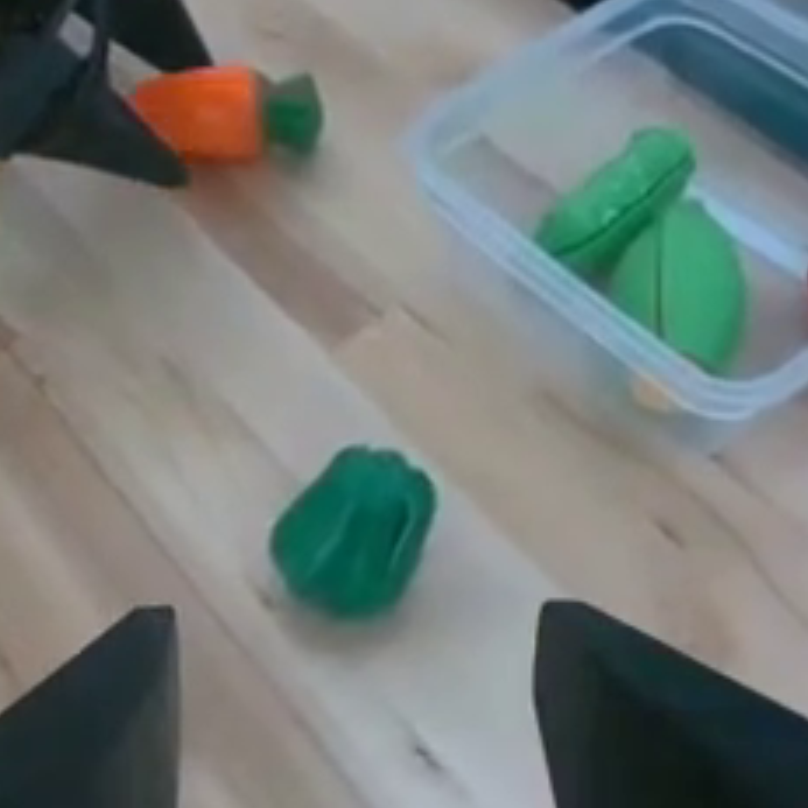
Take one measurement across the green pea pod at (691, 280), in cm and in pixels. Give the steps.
True size ~ 4.6 cm
Endpoints: (638, 241), (742, 318)
Size in the image = sqrt((742 - 638)**2 + (318 - 241)**2) = 129 px
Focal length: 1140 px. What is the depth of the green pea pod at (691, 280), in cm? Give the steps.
Distance = focal length * true size / size in the image = 1140 * 4.6 / 129 = 40.7 cm
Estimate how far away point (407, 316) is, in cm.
45.7
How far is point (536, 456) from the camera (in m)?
0.416
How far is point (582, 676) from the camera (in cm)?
9.2
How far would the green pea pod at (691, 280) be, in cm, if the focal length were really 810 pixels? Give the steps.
Distance = focal length * true size / size in the image = 810 * 4.6 / 129 = 28.9 cm
